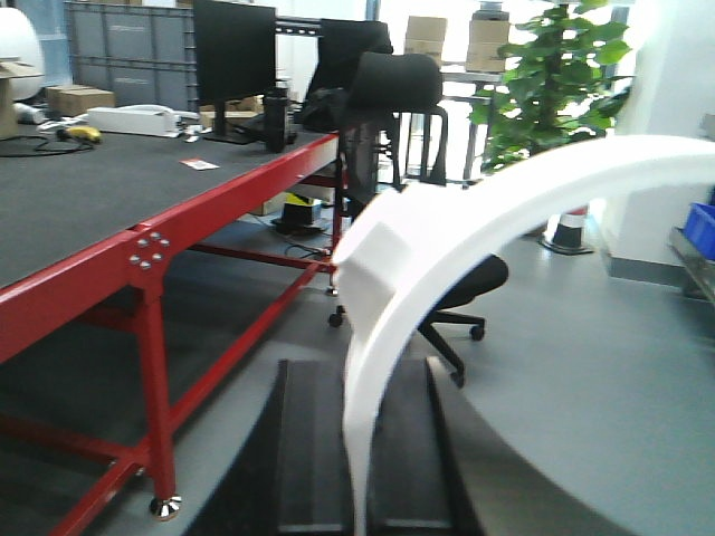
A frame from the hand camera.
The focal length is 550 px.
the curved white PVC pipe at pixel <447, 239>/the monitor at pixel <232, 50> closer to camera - The curved white PVC pipe
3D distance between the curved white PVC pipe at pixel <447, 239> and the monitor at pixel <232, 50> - 197 centimeters
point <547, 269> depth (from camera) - 291 centimeters
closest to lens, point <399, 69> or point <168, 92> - Point <399, 69>
